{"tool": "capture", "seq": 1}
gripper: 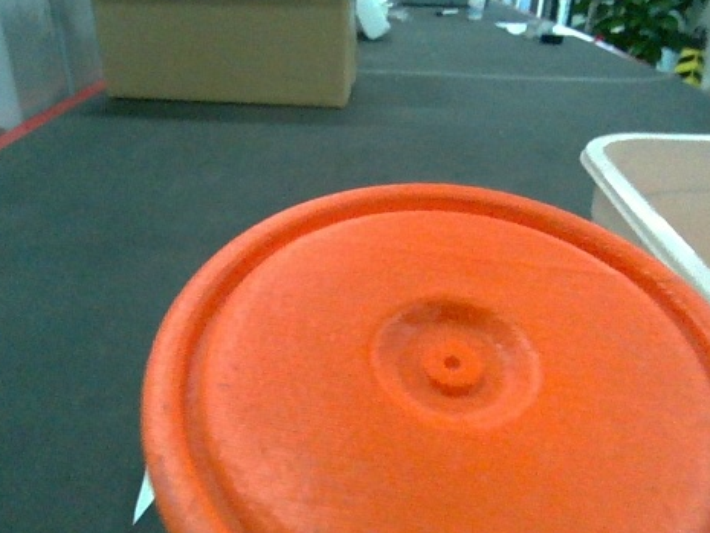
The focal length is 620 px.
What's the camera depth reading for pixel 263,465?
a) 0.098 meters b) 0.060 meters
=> b
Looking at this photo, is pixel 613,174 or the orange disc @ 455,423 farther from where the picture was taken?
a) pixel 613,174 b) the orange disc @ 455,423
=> a
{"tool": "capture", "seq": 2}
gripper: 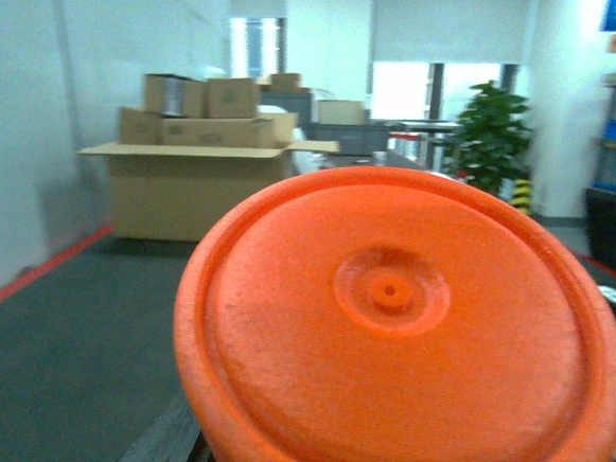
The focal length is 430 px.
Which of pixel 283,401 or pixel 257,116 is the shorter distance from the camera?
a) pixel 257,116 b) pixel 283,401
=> b
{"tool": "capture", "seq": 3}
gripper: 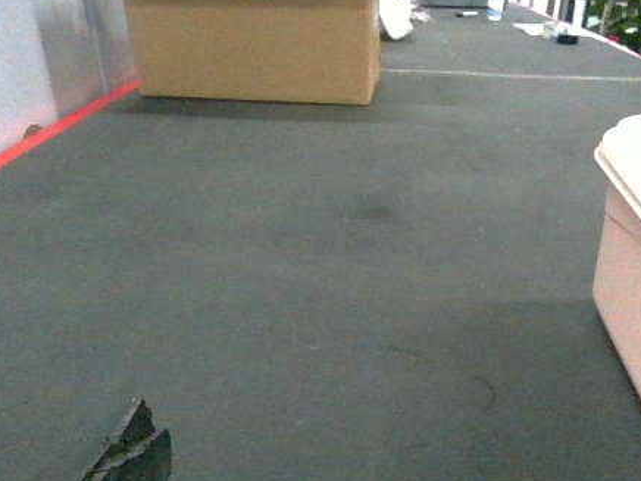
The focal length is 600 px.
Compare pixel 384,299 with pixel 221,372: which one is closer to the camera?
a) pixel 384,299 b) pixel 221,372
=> b
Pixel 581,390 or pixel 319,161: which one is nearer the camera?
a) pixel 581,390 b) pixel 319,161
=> a
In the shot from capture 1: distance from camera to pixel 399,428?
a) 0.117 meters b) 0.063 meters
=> b
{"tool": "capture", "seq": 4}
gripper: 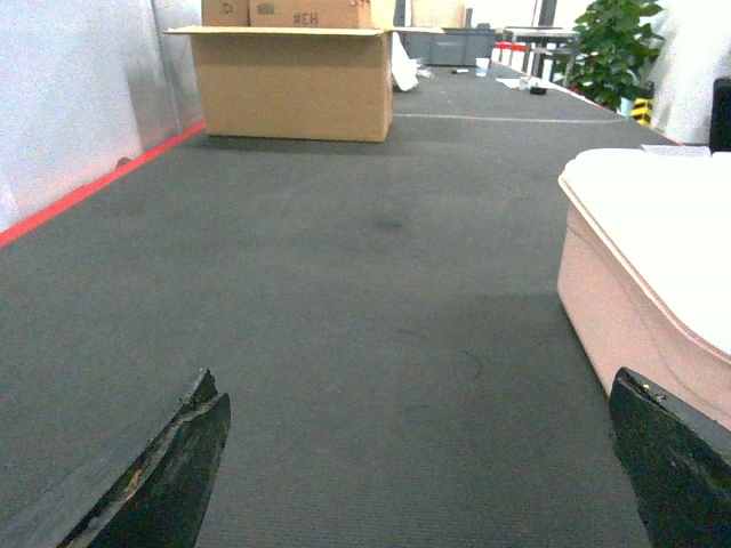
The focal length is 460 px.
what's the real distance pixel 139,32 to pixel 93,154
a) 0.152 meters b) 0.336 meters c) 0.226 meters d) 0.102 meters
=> b
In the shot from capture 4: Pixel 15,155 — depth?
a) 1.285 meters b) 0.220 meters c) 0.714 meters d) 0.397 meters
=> c
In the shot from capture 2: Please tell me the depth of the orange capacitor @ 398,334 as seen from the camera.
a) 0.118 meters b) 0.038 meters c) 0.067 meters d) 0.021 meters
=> c
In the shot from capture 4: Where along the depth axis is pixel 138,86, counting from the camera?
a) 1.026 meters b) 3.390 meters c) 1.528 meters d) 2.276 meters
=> a
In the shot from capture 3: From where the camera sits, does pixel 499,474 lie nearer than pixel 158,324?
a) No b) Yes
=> b
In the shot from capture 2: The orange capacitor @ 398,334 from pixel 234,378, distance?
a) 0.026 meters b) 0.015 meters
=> a
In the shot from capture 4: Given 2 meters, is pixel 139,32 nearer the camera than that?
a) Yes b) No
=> a
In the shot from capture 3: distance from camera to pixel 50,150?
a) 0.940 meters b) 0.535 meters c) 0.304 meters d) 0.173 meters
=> a
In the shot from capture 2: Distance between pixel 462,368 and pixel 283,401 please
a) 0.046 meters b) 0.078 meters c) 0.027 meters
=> c
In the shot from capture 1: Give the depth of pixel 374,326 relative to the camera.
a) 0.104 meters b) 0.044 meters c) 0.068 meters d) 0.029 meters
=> c
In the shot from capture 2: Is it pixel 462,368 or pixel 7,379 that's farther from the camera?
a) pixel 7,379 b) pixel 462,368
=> a
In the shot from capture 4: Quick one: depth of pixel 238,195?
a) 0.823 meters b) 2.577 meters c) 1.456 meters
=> a
